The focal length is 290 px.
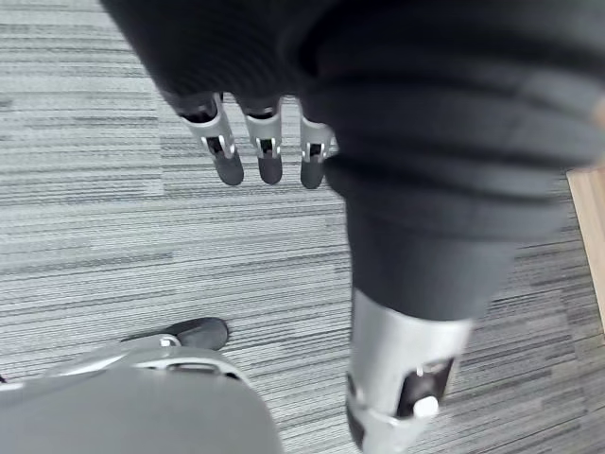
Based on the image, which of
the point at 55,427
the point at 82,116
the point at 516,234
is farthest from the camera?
the point at 82,116

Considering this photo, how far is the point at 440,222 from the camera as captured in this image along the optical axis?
0.052m

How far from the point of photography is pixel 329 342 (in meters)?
0.603

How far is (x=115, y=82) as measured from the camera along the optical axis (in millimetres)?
590

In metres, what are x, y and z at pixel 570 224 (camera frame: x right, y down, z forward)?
(0.734, -0.030, 0.803)

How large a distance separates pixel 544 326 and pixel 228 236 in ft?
2.696

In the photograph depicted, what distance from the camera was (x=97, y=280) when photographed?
523 mm

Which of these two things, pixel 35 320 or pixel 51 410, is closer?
pixel 51 410

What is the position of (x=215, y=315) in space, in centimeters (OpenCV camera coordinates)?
(-18.8, 15.8, 56.1)

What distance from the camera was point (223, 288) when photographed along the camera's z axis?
57.1cm

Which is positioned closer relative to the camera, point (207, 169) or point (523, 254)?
point (207, 169)

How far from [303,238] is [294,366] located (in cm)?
26.4

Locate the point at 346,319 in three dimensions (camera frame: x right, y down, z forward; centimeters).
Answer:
(7.8, 18.3, 62.0)

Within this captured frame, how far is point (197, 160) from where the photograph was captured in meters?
0.597

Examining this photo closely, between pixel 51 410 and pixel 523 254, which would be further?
pixel 523 254

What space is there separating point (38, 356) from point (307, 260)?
505 millimetres

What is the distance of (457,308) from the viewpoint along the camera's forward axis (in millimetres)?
62

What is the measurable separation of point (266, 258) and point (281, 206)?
0.119 meters

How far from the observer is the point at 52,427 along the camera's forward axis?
112 mm

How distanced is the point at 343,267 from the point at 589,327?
2.357 feet

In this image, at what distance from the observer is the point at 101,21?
0.600 meters

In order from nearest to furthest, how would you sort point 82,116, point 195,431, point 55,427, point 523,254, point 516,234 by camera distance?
1. point 516,234
2. point 55,427
3. point 195,431
4. point 82,116
5. point 523,254

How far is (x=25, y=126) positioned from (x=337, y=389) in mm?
797
